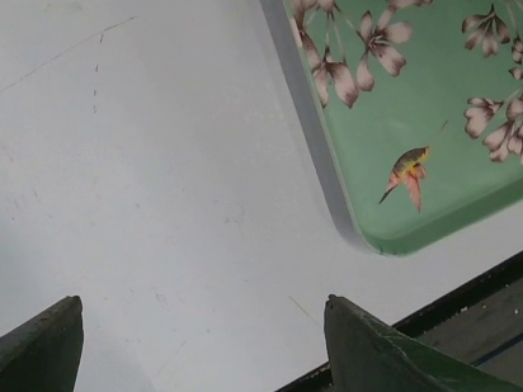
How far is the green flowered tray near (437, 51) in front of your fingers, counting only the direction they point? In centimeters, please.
27.7
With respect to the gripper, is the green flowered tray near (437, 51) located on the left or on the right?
right
